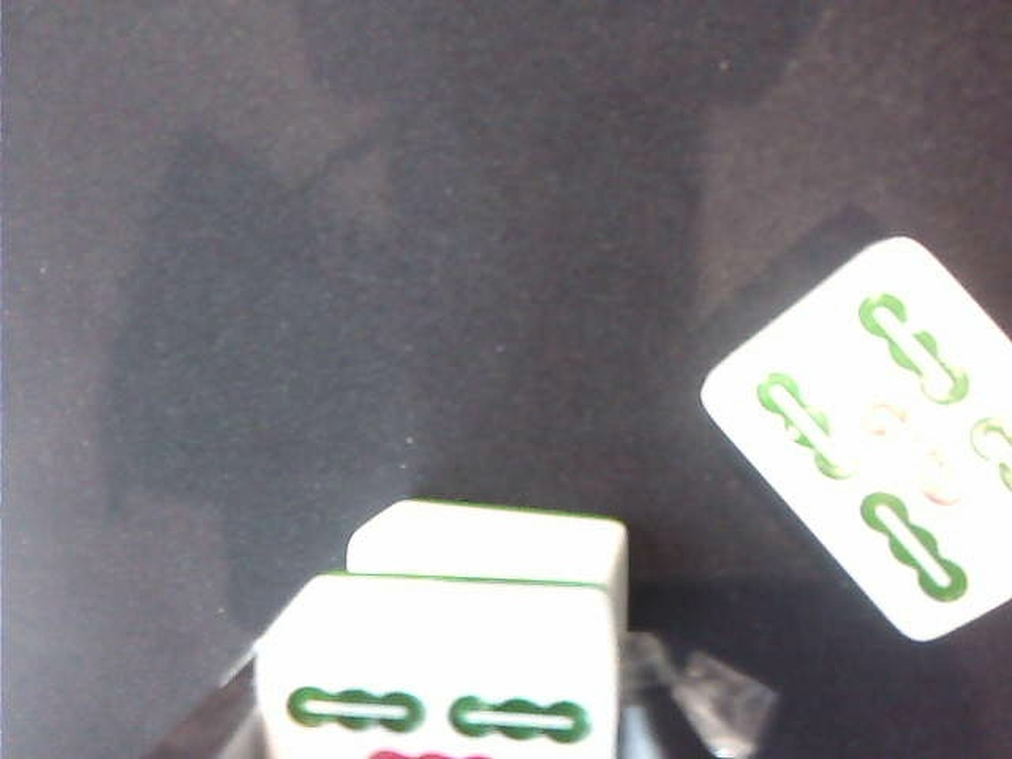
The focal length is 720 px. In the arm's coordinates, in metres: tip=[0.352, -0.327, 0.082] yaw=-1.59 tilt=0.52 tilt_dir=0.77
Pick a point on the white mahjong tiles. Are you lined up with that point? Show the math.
White mahjong tiles: at (865, 434)
Spot straight below the gripper: (449, 668)
Error right in the image ≈ 0.048 m
Error up in the image ≈ 0.032 m
Image right, in the arm's axes = (cos(yaw), sin(yaw)) = (cos(-1.59), sin(-1.59)) = (-0.019, -1.000)
Image up, in the arm's axes = (-sin(yaw), cos(yaw)) = (1.000, -0.019)
Move = error right × image right + error up × image up = 0.048 × (-0.019, -1.000) + 0.032 × (1.000, -0.019) = (0.031, -0.049) m
New position = tip + move = (0.352, -0.327) + (0.031, -0.049) = (0.383, -0.376) m
Length of the move = √(0.031² + (-0.049)²) = 0.058 m
Lined up (within 0.02 m)? 0.058 ≥ 0.02, so no
